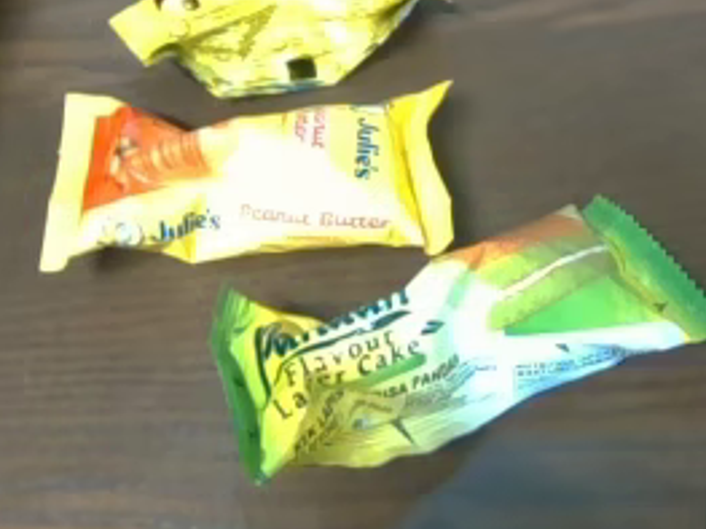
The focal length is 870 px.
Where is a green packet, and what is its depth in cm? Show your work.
Position in the image: (535, 307)
Edge pixels: (449, 252), (490, 419)
Apparent span = √((490 − 449)² + (419 − 252)²) = 172 px
Actual span ≈ 4.3 cm
Depth = focal length × actual span ÷ apparent span = 870 × 4.3 ÷ 172 = 21.8 cm
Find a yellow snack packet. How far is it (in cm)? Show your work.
Position in the image: (301, 178)
Edge pixels: (55, 182), (436, 171)
Apparent span = √((436 − 55)² + (182 − 171)²) = 381 px
Actual span ≈ 11.4 cm
Depth = focal length × actual span ÷ apparent span = 870 × 11.4 ÷ 381 = 26.0 cm
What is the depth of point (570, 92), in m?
0.28
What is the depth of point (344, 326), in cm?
20.3
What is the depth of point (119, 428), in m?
0.23
